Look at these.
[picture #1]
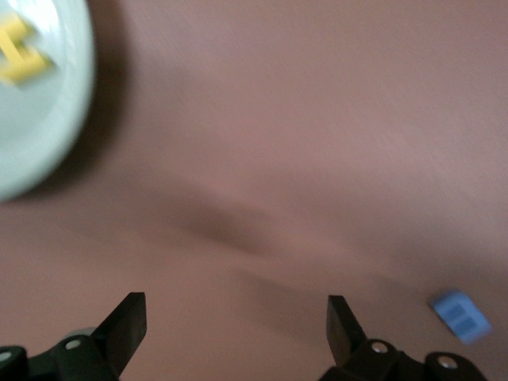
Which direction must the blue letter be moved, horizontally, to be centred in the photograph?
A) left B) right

A

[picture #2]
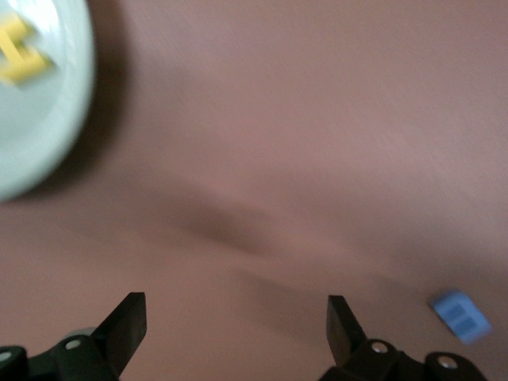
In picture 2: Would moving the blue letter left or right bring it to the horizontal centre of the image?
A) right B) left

B

